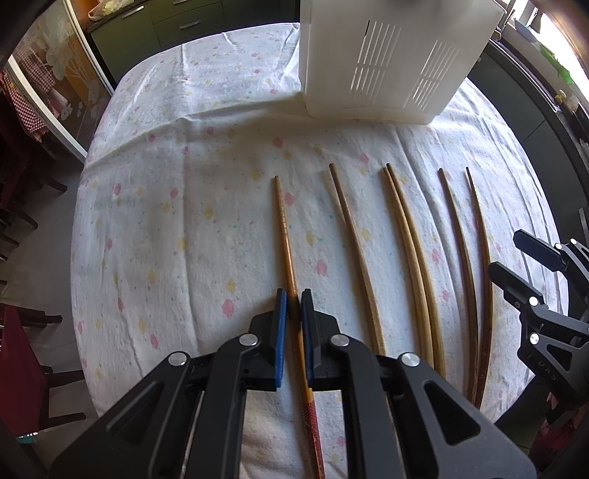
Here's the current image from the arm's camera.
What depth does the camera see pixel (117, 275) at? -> Approximately 0.128 m
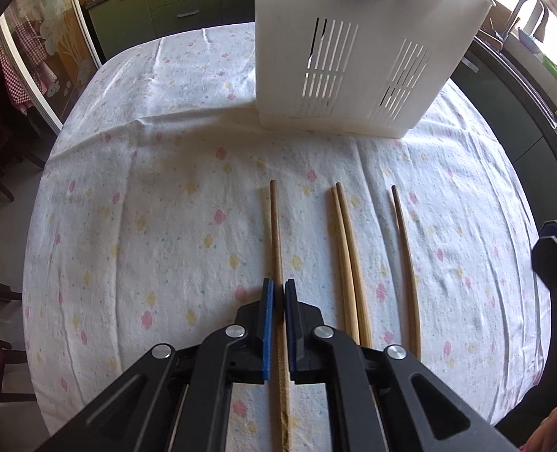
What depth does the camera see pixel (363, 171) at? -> Approximately 0.163 m
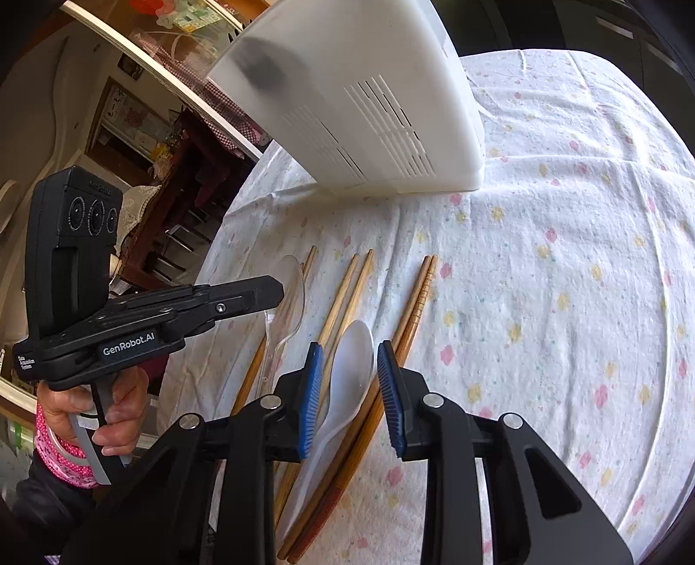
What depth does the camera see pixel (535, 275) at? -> Approximately 0.115 m
